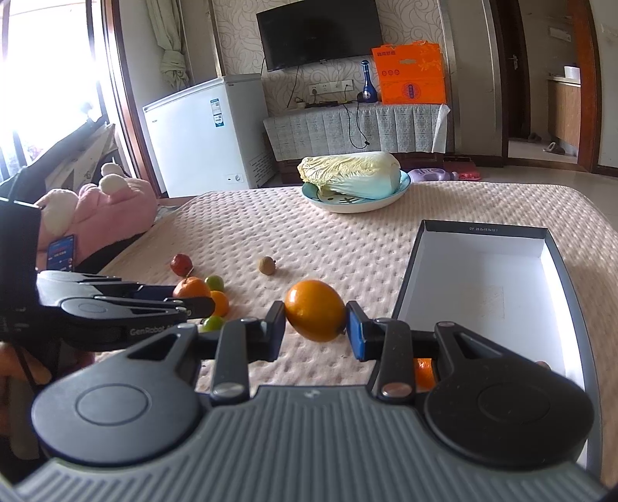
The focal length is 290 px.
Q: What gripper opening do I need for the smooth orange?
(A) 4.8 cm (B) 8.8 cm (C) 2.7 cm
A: C
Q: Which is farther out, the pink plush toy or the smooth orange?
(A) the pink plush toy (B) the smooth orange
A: A
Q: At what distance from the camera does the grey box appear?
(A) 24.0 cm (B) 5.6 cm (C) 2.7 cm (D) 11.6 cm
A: A
